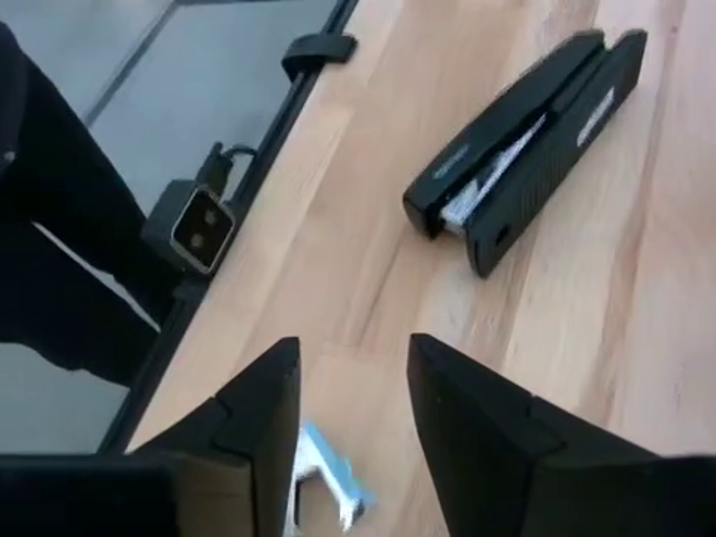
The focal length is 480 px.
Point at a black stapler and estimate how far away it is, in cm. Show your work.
Pixel: (478, 194)
Edge pixels: (449, 229), (603, 38)
Size in pixels = sqrt((603 - 449)**2 + (229 - 38)**2) = 245 px
True size ~ 13.7 cm
Depth = focal length * true size / size in pixels = 480 * 13.7 / 245 = 26.8 cm
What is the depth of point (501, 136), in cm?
25.7
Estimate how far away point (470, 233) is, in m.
0.241
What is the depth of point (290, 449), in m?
0.086
